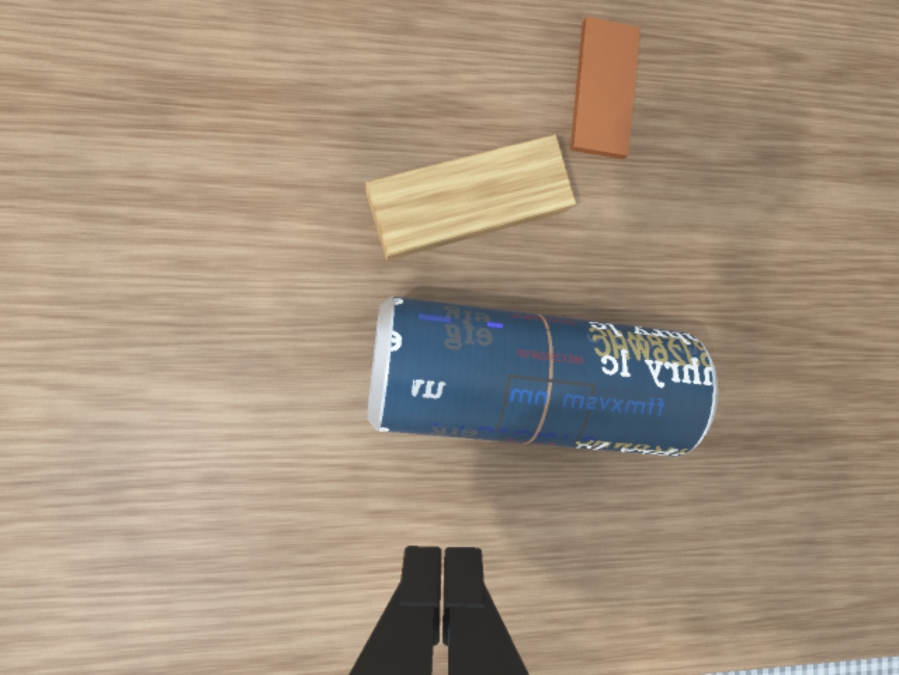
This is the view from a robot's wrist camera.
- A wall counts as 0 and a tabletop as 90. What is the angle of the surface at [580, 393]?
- 84°
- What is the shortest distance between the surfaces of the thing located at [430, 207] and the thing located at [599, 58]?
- 11 mm
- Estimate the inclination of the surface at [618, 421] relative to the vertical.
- 63°
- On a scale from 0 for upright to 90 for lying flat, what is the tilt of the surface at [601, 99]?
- 90°
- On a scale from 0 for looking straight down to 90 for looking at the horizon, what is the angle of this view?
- 9°
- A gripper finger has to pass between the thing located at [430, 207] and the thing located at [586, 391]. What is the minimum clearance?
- 20 mm
